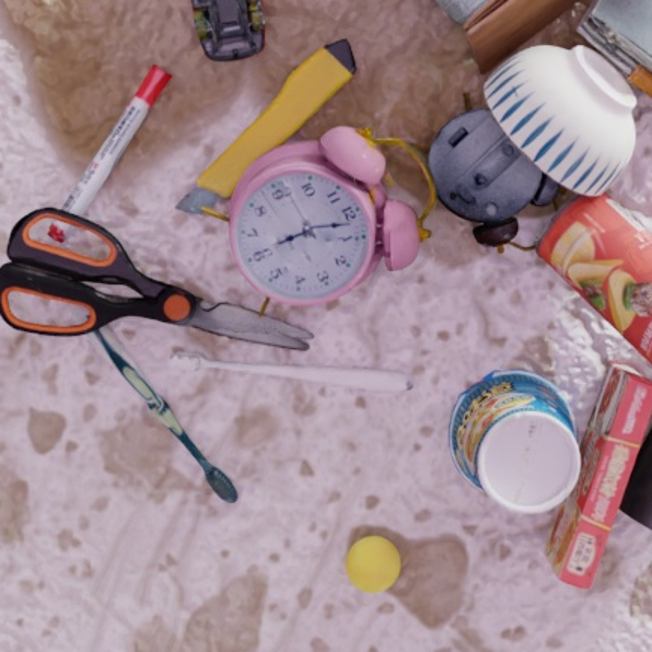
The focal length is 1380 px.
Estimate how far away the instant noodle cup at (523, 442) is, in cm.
98.1
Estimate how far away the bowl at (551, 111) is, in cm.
97.4
